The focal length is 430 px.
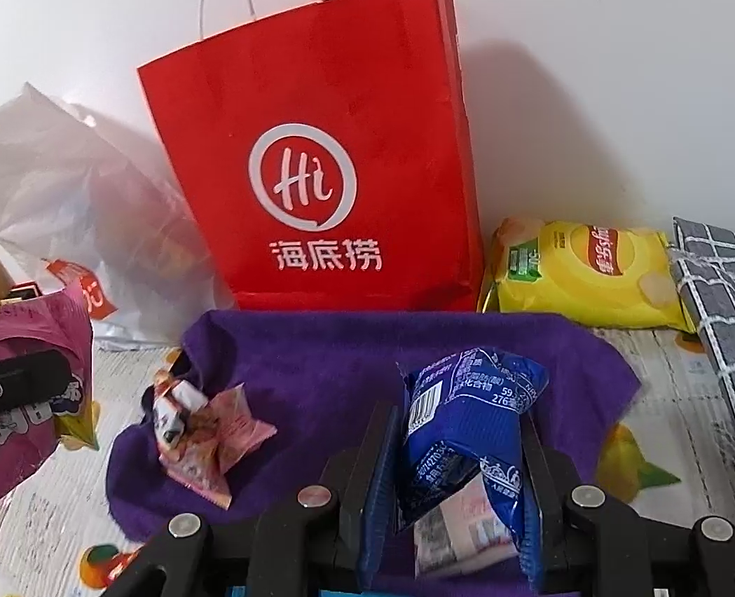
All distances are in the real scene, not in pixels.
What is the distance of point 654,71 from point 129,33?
0.531 metres

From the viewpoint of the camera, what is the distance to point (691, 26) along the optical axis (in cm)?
24.2

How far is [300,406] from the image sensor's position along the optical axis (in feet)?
1.103

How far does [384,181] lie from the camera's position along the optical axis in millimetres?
275

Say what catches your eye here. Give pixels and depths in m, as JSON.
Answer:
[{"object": "small blue snack packet", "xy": [463, 425], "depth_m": 0.091}, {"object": "yellow crisp packet", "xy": [588, 272], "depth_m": 0.318}, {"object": "red paper bag", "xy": [329, 178], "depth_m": 0.285}]

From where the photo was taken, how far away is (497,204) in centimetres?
40.2

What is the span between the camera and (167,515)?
0.270m

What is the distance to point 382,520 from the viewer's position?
0.082 metres

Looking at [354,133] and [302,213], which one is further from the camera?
[302,213]

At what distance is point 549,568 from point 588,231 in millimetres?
347

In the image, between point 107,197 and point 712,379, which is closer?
point 712,379

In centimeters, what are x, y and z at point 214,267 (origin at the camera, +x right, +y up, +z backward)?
(-15.8, 3.2, -42.3)

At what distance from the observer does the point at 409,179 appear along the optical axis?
0.269m

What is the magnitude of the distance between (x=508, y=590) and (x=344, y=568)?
0.158 meters

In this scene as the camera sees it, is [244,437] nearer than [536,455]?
No

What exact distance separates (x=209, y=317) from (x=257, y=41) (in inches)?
10.03

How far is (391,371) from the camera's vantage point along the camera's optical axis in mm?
339

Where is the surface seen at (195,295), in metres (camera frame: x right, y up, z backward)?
(-0.173, 0.004, -0.409)
